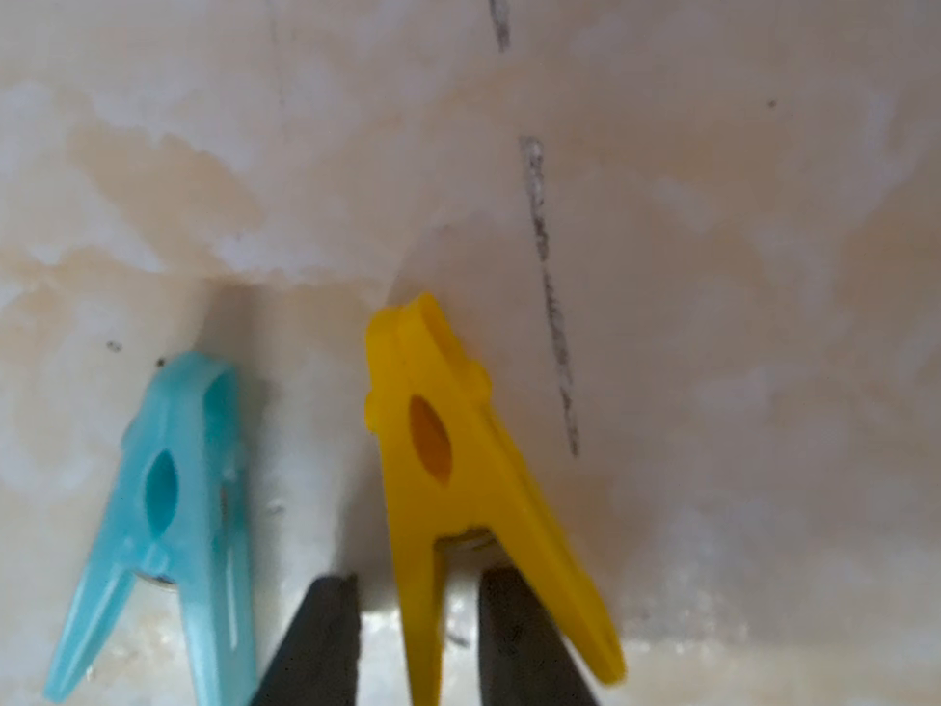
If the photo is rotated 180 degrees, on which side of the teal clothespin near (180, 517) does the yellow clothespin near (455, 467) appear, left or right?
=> left
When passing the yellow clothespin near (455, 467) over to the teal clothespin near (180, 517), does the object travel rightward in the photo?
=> no
